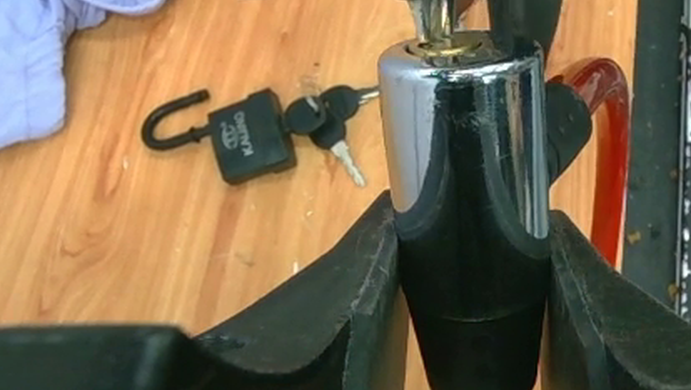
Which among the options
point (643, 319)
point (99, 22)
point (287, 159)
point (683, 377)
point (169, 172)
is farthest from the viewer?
point (99, 22)

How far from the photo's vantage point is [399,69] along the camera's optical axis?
104 millimetres

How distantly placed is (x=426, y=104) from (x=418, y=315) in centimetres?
3.5

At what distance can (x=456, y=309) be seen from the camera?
11.1 cm

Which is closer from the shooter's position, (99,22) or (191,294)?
(191,294)

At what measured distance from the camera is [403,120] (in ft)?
0.347

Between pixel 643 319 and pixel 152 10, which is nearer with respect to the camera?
pixel 643 319

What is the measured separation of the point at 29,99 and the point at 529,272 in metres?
0.507

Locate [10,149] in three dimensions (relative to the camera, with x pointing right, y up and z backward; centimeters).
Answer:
(-23.8, 3.6, -57.3)

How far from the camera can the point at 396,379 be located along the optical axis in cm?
12.0

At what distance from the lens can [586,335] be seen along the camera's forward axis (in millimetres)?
80

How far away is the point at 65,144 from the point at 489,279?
1.672ft

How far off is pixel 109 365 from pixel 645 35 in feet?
1.717

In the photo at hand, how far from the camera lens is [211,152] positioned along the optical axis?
537 millimetres

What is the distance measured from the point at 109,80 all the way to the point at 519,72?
20.35 inches

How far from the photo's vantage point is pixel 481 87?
10.0 centimetres

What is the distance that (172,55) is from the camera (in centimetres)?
56.9

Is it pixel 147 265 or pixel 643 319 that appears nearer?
pixel 643 319

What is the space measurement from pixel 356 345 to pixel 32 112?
51.7 cm

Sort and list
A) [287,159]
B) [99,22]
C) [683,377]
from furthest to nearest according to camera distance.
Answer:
[99,22], [287,159], [683,377]

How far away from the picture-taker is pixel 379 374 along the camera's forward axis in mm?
101

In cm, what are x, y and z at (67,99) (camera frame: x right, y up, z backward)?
(-20.3, 7.3, -57.7)

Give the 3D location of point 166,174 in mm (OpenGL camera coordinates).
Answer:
(-123, 16, -539)
